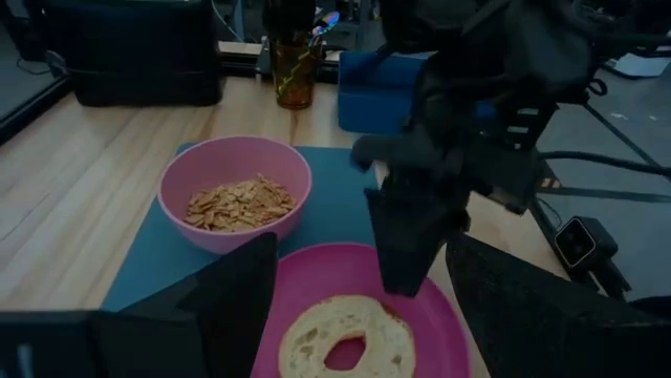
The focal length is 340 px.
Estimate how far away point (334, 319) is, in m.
0.287
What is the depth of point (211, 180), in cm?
38.7
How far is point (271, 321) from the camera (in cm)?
29.8
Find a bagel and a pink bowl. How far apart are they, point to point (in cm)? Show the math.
Bagel: at (348, 316), depth ≈ 28.9 cm
Pink bowl: at (224, 161), depth ≈ 39.1 cm
Gap in the image plane ≈ 19.8 cm
Depth gap = 39.1 - 28.9 = 10.2 cm
Straight-line distance = sqrt(gap in the image plane^2 + depth gap^2) = sqrt(19.8^2 + 10.2^2) = 22.3 cm
